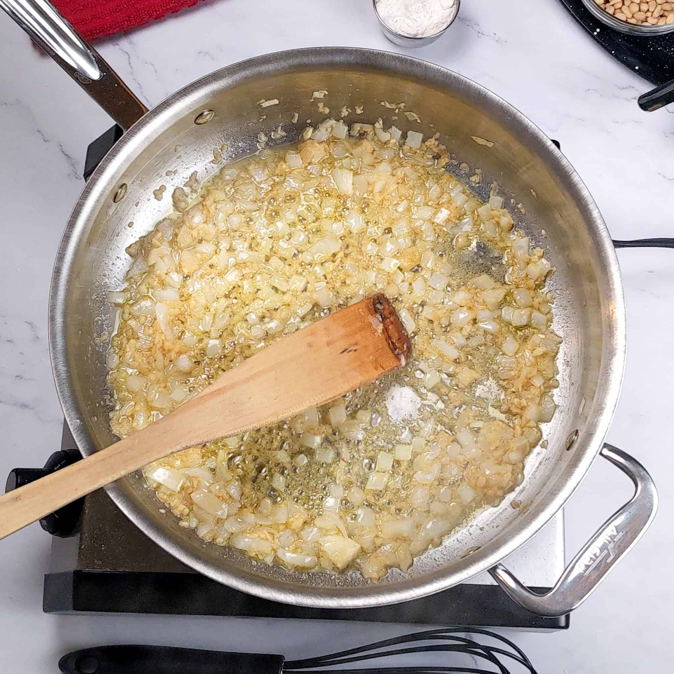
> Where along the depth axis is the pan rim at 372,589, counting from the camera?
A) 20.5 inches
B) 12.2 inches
A
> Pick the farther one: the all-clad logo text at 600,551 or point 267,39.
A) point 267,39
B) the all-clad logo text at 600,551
A
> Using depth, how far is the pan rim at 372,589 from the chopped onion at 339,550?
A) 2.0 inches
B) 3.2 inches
A
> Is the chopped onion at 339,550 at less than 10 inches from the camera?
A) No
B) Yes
A
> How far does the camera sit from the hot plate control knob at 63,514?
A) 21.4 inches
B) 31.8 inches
A
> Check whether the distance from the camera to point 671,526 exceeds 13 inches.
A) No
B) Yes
B
